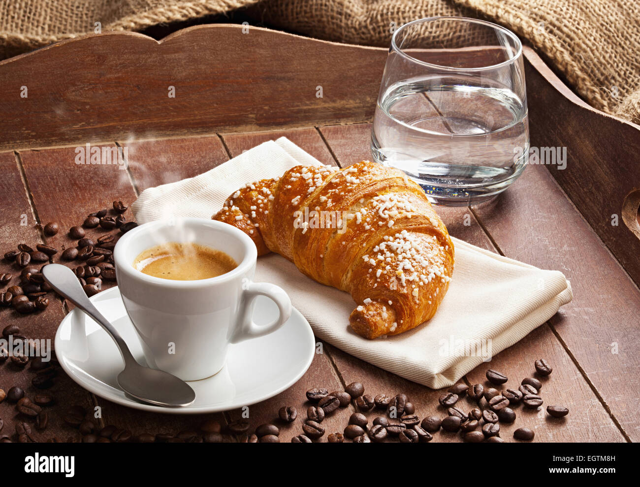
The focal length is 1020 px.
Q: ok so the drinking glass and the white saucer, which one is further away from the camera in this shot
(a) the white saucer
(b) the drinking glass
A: (b)
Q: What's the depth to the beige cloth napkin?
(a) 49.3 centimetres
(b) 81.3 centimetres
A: (a)
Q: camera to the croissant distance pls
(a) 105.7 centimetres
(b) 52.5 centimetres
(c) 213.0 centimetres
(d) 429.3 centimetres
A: (b)
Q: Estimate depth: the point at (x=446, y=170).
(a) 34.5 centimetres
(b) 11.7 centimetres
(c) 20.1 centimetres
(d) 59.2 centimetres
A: (d)
